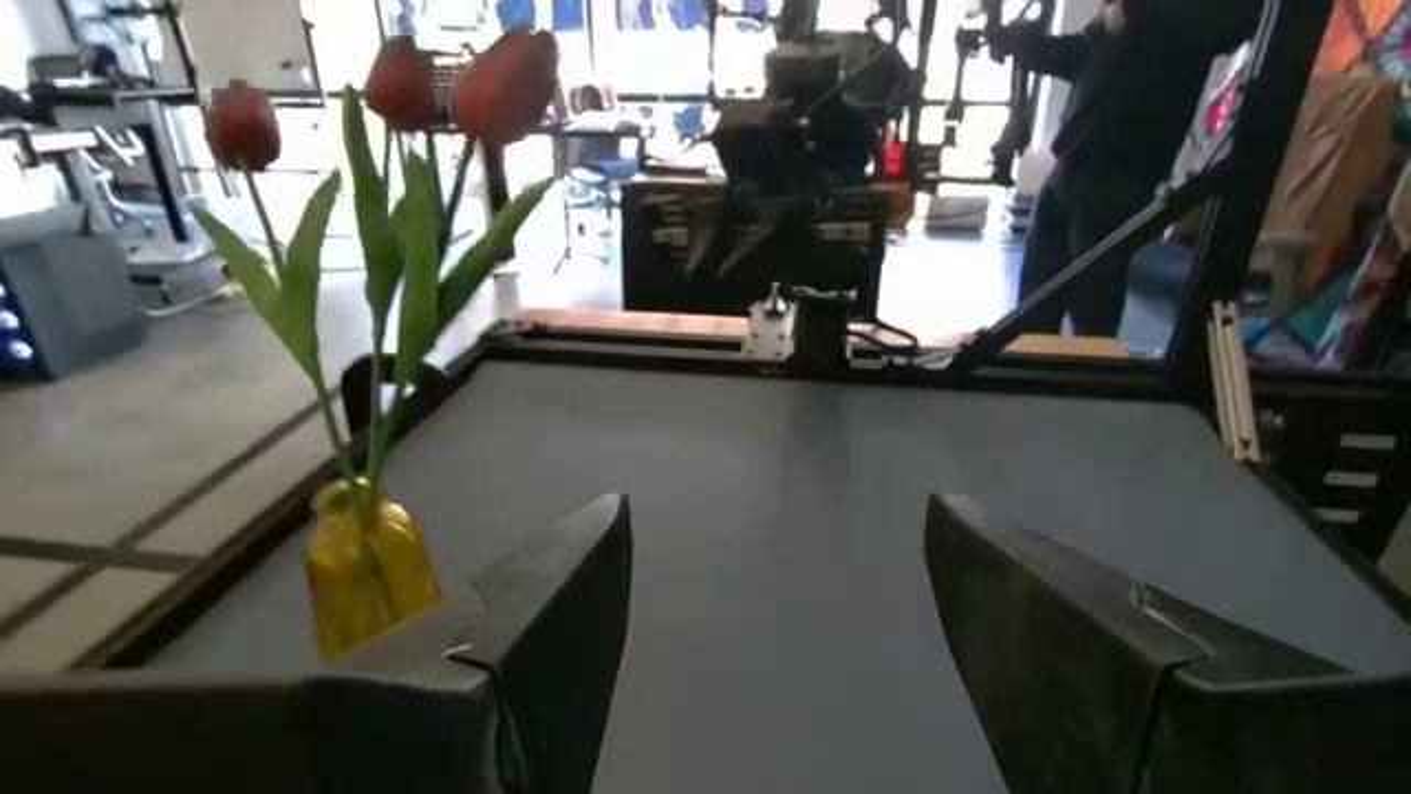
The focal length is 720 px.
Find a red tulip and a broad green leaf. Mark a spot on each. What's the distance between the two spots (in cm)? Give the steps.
Red tulip: pixel (243, 124), depth ≈ 34.8 cm
Broad green leaf: pixel (477, 263), depth ≈ 30.0 cm
Gap in the image plane ≈ 15.4 cm
Depth gap = 34.8 − 30.0 = 4.8 cm
Distance = √(gap in the image plane² + depth gap²) = √(15.4² + 4.8²) = 16.1 cm
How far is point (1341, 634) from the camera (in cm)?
42.2
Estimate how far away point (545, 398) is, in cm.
70.0
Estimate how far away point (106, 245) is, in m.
2.748
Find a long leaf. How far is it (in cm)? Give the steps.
Position in the image: (369, 184)
Edge pixels: (357, 96), (388, 310)
Span in the image = √((388 − 357)² + (310 − 96)²) = 216 px
True span ≈ 9.9 cm
Depth = focal length × true span / span in the image = 720 × 9.9 / 216 = 33.0 cm
